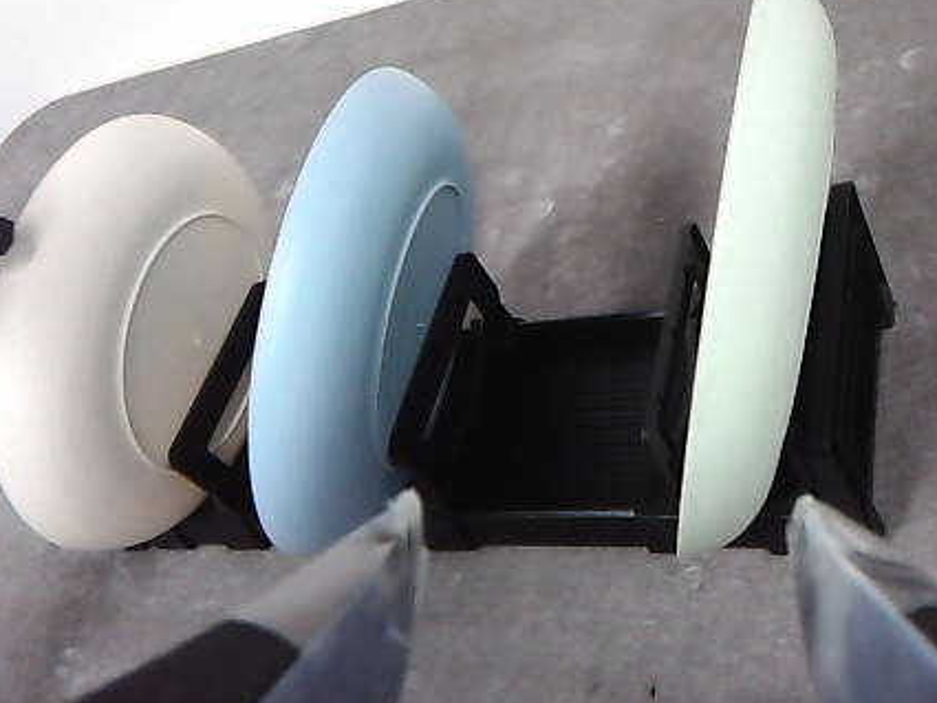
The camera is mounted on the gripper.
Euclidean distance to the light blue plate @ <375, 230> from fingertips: 9 in.
